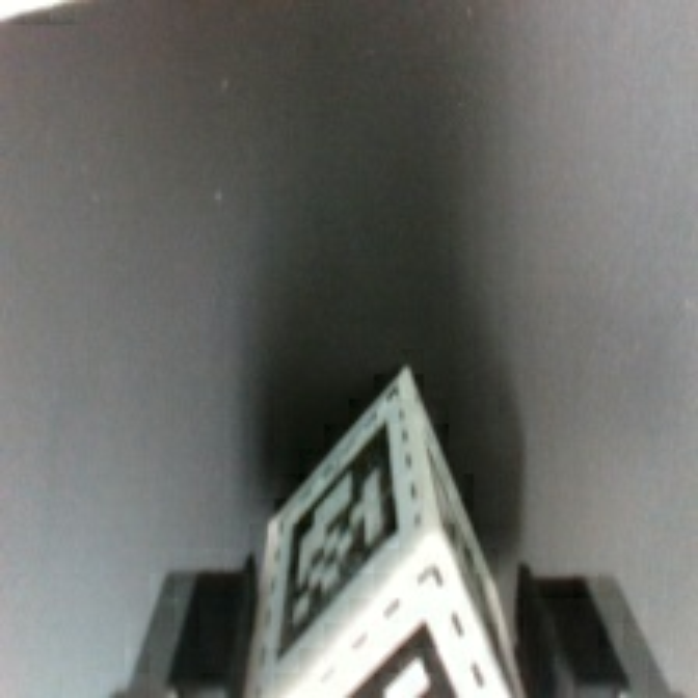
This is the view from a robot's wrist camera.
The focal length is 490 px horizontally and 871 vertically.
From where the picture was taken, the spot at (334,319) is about 8.6 centimetres away.
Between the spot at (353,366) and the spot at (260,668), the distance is 3.3 centimetres.
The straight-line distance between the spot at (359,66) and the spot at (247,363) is 3.5 centimetres.
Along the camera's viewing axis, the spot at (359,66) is 7.9 centimetres out.
